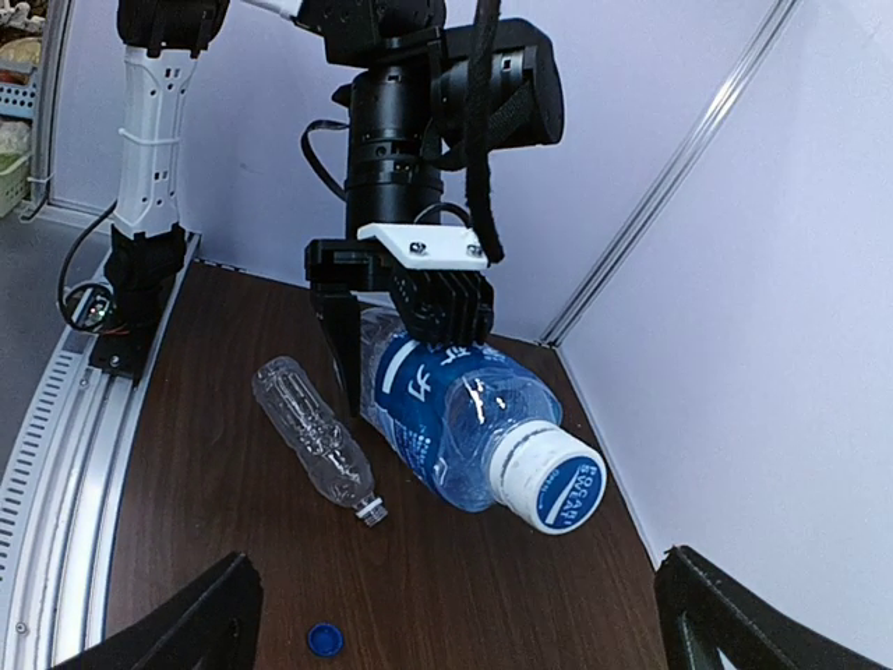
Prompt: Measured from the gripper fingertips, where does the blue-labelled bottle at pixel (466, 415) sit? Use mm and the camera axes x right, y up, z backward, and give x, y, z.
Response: (3, 26, -68)

